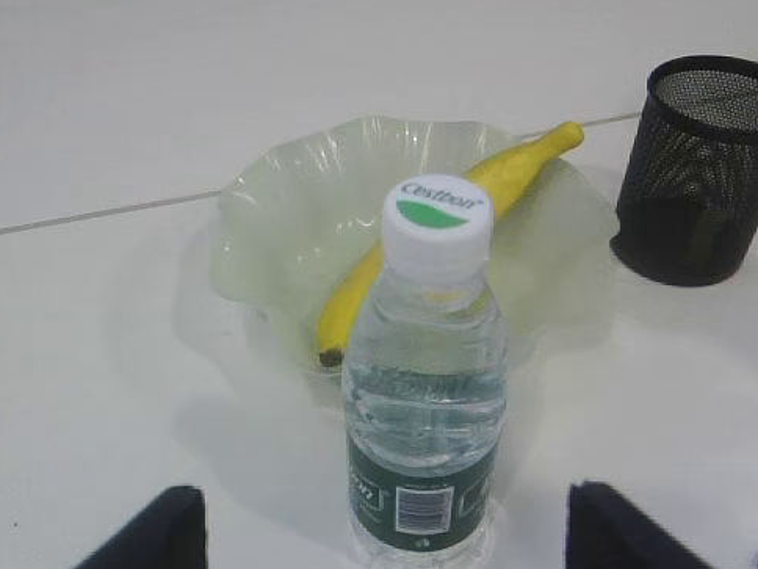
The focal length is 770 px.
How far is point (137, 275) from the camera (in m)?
0.463
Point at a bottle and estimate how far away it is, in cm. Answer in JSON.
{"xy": [425, 364], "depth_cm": 24.4}
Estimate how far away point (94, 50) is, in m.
0.659
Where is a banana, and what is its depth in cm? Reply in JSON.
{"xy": [505, 173], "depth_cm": 43.7}
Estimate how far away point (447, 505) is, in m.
0.284
